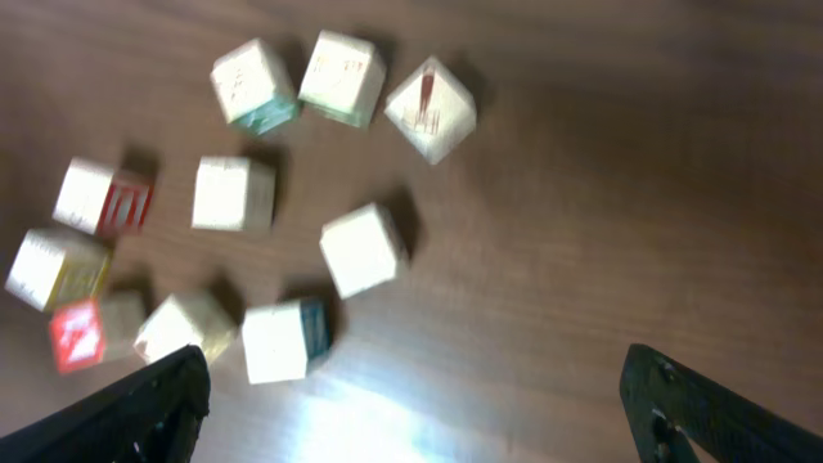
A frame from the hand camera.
Prompt: Edge to edge, how wide is the ball block located at column 430, row 104, in inches? Leave out the unit.
Response: 1.4

Prompt: camera to the bee block located at column 250, row 76 distance pls
Give it in inches. Leave out the unit.
Response: 8.3

Prompt: I want to know how far the ball block located at column 430, row 104 is from the camera. Give it in inches. Leave out the unit.
Response: 7.4

